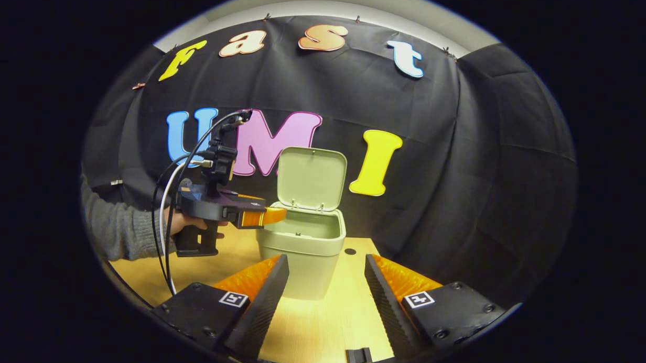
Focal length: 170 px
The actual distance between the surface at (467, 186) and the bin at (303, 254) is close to 0.690 m.
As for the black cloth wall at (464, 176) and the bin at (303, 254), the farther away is the black cloth wall.
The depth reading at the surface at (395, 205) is 0.713 m.
